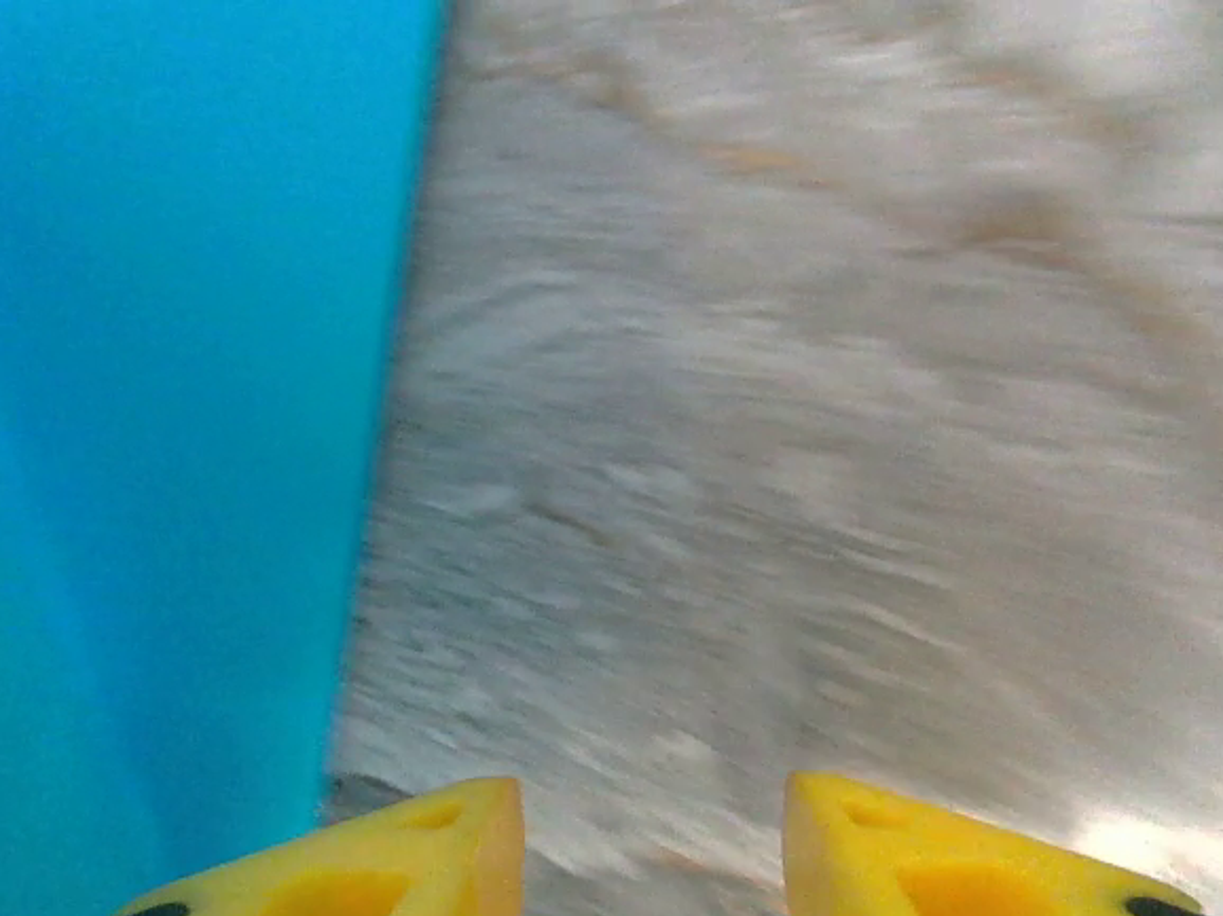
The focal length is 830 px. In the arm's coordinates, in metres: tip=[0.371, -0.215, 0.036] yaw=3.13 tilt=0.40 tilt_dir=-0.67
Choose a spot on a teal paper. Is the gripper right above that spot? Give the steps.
Teal paper: at (163, 424)
Spot straight below the gripper: (690, 750)
Gap right in the picture ~ -0.070 m
Gap up in the picture ~ 0.042 m
Picture right, in the arm's axes = (cos(yaw), sin(yaw)) = (cos(3.13), sin(3.13)) = (-1.000, 0.012)
Picture up, in the arm's axes = (-sin(yaw), cos(yaw)) = (-0.012, -1.000)
Move = gap right * picture right + gap up * picture up = -0.070 * (-1.000, 0.012) + 0.042 * (-0.012, -1.000) = (0.069, -0.043) m
New position = tip + move = (0.371, -0.215) + (0.069, -0.043) = (0.440, -0.258) m
Distance to move = sqrt(0.069**2 + (-0.043)**2) = 0.081 m
Lined up (within 0.02 m)? 0.081 >= 0.02, so no
